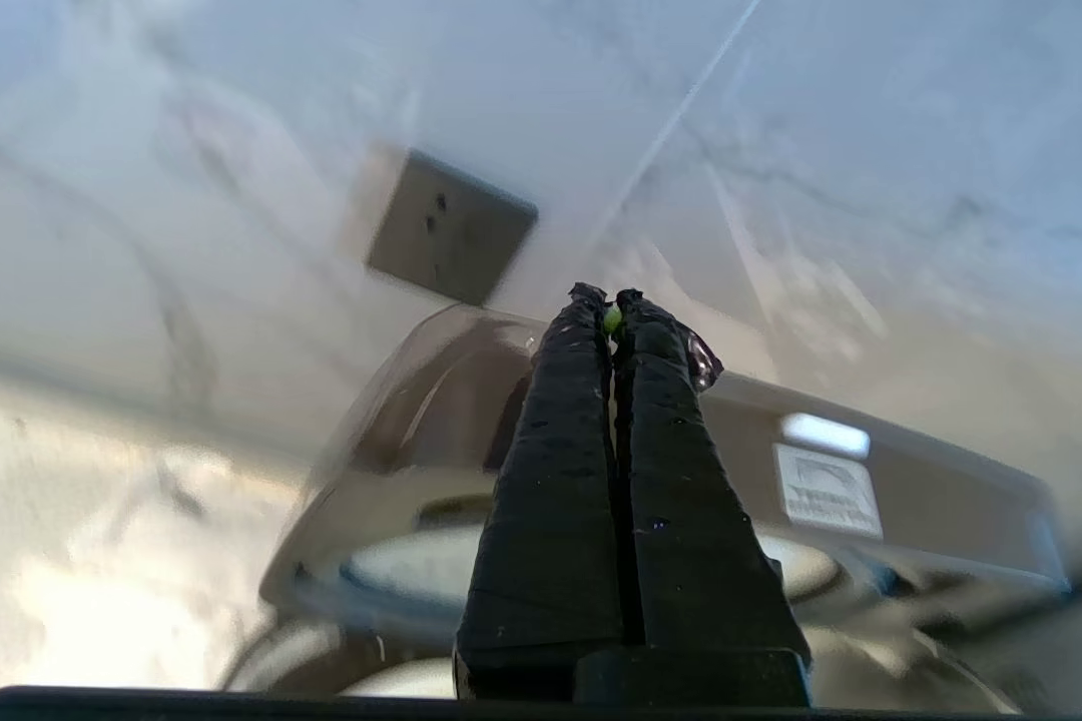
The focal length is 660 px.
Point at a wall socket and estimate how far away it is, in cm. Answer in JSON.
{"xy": [449, 226], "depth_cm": 43.3}
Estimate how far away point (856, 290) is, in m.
0.481
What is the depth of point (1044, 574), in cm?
22.7
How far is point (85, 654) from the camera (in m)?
0.441
